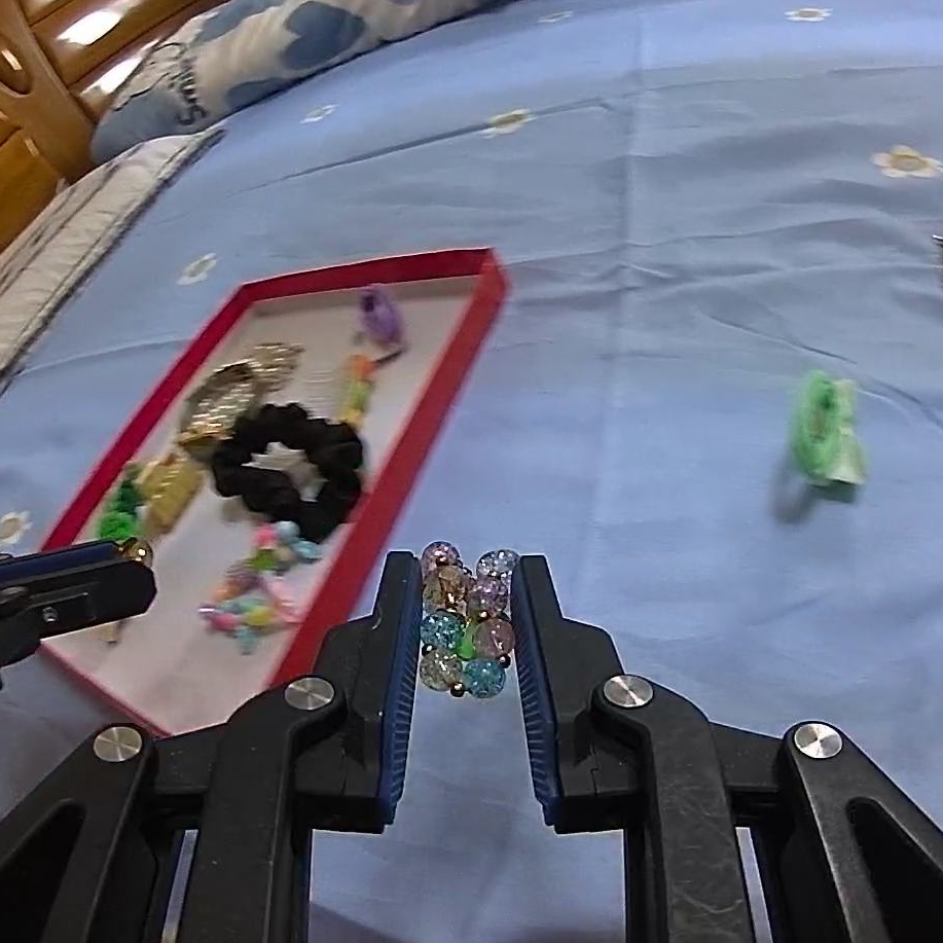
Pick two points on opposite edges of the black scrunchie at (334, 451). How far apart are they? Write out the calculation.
Physical size ≈ 5.1 cm
Edge pixels: (265, 515), (316, 417)
Size in the image = sqrt((316 - 265)^2 + (515 - 417)^2) = 110 px
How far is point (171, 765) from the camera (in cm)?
6.5
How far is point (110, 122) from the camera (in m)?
0.948
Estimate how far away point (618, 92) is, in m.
0.471
